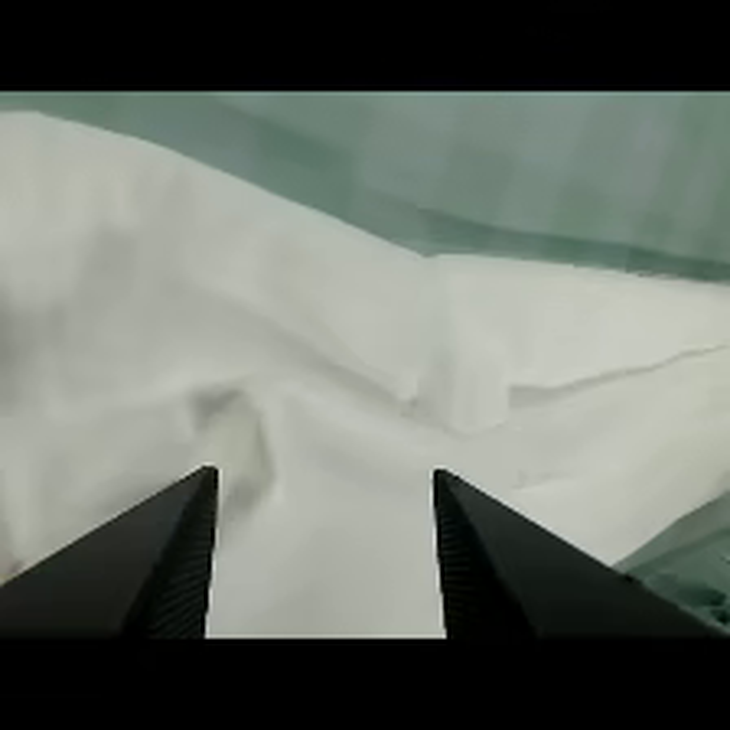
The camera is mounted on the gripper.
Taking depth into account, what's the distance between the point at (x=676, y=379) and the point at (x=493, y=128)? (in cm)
26.9 cm
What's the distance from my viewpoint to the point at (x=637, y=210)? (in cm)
36.6 cm
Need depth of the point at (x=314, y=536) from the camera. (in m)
0.292 m
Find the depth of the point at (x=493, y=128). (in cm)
27.4 cm
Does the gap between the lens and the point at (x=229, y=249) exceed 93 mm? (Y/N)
Y
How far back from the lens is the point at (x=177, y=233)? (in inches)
8.0 in
